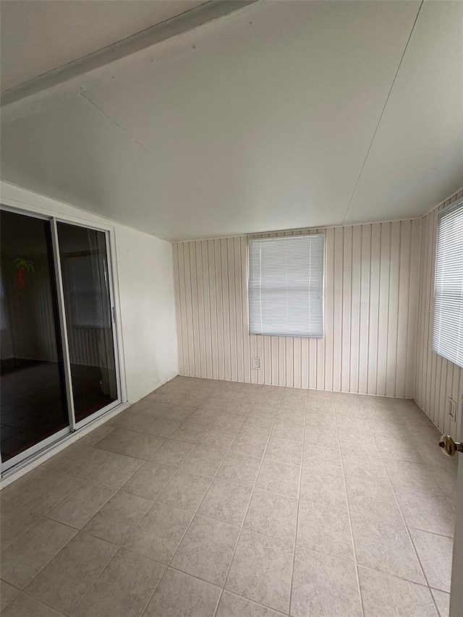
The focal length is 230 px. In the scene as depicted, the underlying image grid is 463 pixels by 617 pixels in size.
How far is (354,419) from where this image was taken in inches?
100

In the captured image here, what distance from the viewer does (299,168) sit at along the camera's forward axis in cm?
158

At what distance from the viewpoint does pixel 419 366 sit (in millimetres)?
2756

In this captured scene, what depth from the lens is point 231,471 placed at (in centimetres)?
187

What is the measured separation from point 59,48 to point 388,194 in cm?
237

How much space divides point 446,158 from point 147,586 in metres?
3.00

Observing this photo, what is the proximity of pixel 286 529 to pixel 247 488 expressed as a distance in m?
0.37

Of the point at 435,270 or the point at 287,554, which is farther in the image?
the point at 435,270

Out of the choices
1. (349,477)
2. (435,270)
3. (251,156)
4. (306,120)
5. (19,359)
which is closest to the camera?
(306,120)

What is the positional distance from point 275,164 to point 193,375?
3.38 m

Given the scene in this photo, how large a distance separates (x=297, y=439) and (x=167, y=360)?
2342 millimetres

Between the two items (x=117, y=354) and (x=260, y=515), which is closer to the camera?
(x=260, y=515)

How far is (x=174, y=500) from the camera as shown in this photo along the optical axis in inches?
63.4

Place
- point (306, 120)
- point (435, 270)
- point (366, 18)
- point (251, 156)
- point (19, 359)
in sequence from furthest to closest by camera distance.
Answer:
1. point (19, 359)
2. point (435, 270)
3. point (251, 156)
4. point (306, 120)
5. point (366, 18)

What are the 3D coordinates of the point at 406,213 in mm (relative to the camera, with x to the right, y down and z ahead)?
(1992, -1084, 2574)

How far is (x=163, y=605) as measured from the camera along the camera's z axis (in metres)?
1.07

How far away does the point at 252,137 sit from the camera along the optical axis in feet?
4.07

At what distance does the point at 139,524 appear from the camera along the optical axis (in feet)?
4.77

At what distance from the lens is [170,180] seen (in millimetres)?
1716

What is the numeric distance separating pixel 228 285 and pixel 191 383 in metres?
1.70

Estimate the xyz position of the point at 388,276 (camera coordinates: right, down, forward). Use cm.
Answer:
(201, -41, 289)

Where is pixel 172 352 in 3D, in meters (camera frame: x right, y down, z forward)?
(-1.02, 0.76, 3.92)

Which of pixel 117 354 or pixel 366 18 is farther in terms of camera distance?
pixel 117 354
